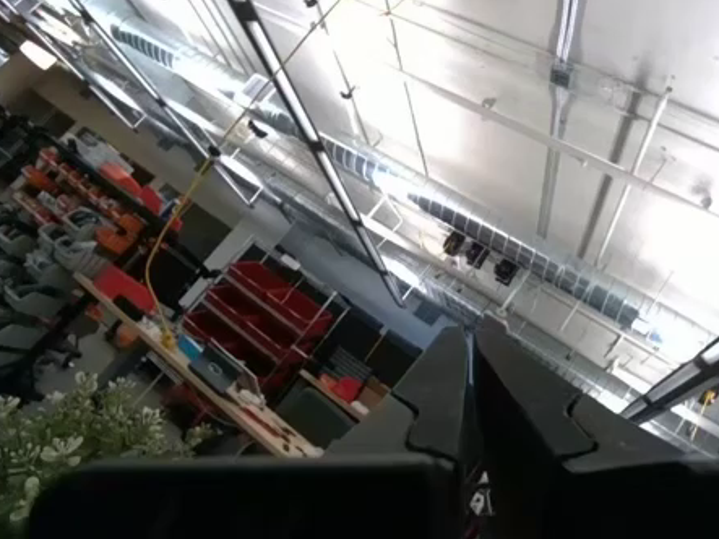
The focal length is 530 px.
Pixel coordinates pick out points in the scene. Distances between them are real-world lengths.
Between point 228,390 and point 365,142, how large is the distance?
119.04 inches

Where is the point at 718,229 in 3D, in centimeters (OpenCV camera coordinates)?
(221.4, -24.5, 298.9)

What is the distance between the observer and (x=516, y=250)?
4.467 m

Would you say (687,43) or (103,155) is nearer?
(687,43)

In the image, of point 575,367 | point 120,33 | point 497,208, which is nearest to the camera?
point 497,208

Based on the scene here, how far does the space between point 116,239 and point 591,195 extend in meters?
3.034

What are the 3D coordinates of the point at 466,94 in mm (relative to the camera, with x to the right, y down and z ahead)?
(740, -1196, 3538)

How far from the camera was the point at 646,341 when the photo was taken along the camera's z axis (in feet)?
13.791

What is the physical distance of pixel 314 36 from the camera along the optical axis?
4101mm

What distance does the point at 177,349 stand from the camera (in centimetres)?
273.9

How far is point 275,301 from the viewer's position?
18.358 feet

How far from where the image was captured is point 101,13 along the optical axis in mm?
5320

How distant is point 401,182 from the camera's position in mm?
4697

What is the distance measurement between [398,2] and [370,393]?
3.607 m

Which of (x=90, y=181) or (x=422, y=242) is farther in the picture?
(x=422, y=242)

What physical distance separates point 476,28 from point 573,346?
3.193 metres

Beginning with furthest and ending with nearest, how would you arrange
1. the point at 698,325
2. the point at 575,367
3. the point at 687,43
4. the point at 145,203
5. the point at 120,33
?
the point at 120,33
the point at 575,367
the point at 698,325
the point at 145,203
the point at 687,43

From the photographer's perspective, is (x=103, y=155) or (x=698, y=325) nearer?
(x=103, y=155)

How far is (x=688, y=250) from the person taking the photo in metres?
3.305

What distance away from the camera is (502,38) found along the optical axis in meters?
2.956

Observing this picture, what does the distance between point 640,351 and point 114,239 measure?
4375 mm

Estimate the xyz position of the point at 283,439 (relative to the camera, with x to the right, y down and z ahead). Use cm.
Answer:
(-36.3, 83.0, 262.8)

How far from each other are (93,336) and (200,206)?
2.311m
